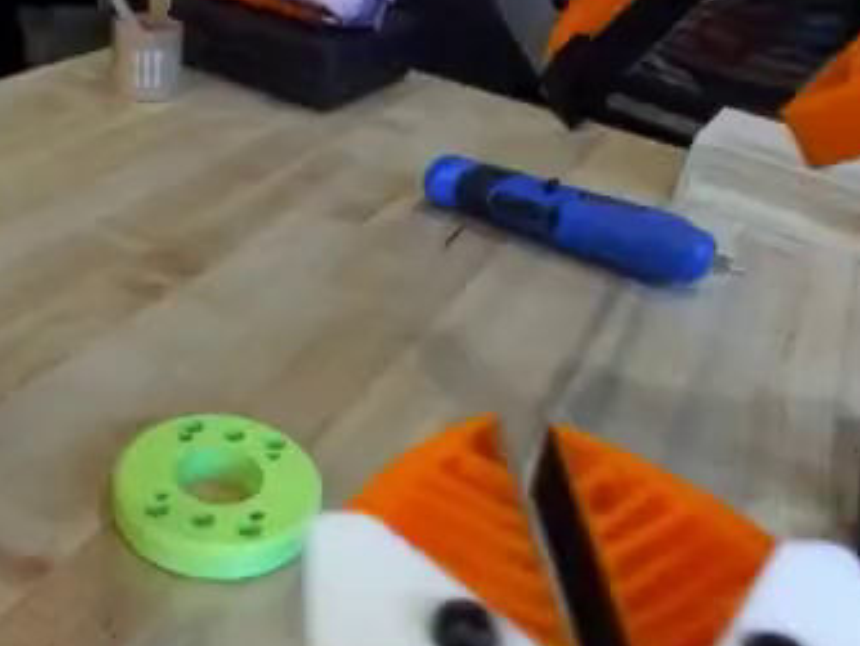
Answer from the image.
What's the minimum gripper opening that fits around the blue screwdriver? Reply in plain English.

Something like 1.8 inches.

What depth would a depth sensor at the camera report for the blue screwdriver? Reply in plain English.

It's roughly 25.9 inches from the lens.

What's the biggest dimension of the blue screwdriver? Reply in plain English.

That's around 8.3 inches.

